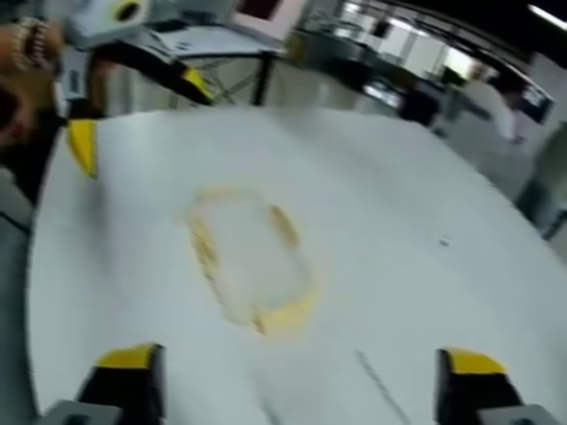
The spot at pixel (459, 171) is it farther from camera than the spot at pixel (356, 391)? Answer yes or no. Yes
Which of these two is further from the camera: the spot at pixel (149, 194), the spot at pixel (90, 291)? The spot at pixel (149, 194)
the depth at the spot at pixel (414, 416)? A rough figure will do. 20 centimeters
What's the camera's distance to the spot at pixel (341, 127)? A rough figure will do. 69 centimeters
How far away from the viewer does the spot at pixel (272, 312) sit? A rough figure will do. 26 centimeters
